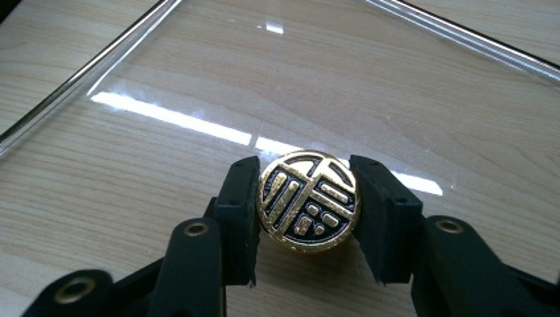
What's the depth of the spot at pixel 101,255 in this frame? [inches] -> 4.4 in
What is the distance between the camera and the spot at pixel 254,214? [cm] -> 8.1 cm
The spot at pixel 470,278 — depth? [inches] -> 2.1 in
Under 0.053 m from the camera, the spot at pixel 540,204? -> no
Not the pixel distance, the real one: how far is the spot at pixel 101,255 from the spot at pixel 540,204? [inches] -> 7.1 in
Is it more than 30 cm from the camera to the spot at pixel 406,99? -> no
